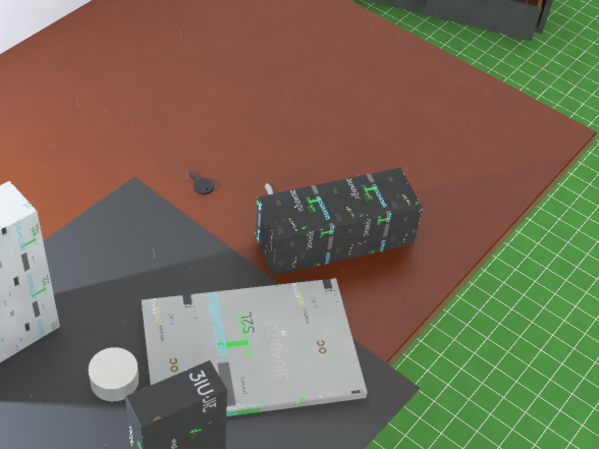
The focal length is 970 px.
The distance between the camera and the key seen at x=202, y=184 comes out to 1.35 m.
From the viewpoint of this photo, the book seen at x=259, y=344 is 1.17 m away.
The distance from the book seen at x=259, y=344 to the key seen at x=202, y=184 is 0.28 m.
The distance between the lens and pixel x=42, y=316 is 1.14 m.
